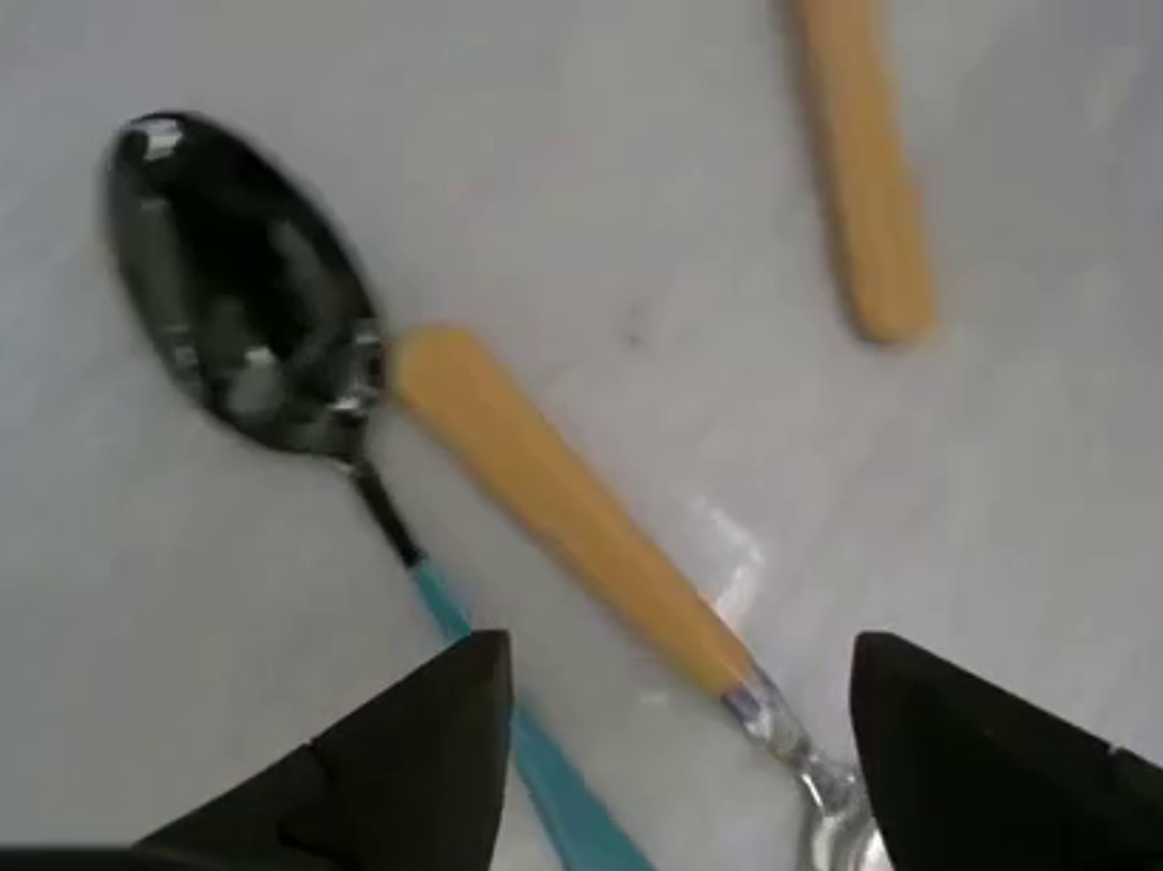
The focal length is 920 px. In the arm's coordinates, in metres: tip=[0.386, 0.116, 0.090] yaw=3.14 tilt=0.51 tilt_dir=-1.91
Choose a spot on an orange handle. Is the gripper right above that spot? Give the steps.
Orange handle: pixel (571, 540)
Where the gripper would land: (570, 651)
Gap right in the picture: about -0.001 m
Gap up in the picture: about 0.023 m
Picture right, in the arm's axes = (cos(yaw), sin(yaw)) = (cos(3.14), sin(3.14)) = (-1.000, 0.002)
Picture up, in the arm's axes = (-sin(yaw), cos(yaw)) = (-0.002, -1.000)
Move = gap right * picture right + gap up * picture up = -0.001 * (-1.000, 0.002) + 0.023 * (-0.002, -1.000) = (0.001, -0.023) m
New position = tip + move = (0.386, 0.116) + (0.001, -0.023) = (0.387, 0.093) m
Length of the move = sqrt(0.001^2 + (-0.023)^2) = 0.023 m
Lined up (within 0.02 m)? 0.023 >= 0.02, so no
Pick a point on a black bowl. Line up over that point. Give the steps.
Black bowl: pixel (245, 285)
Where the gripper would land: (570, 651)
Gap right in the picture: about -0.065 m
Gap up in the picture: about 0.068 m
Picture right, in the arm's axes = (cos(yaw), sin(yaw)) = (cos(3.14), sin(3.14)) = (-1.000, 0.002)
Picture up, in the arm's axes = (-sin(yaw), cos(yaw)) = (-0.002, -1.000)
Move = gap right * picture right + gap up * picture up = -0.065 * (-1.000, 0.002) + 0.068 * (-0.002, -1.000) = (0.065, -0.068) m
New position = tip + move = (0.386, 0.116) + (0.065, -0.068) = (0.451, 0.048) m
Length of the move = sqrt(0.065^2 + (-0.068)^2) = 0.094 m
Already lined up (within 0.02 m)? 0.094 >= 0.02, so no
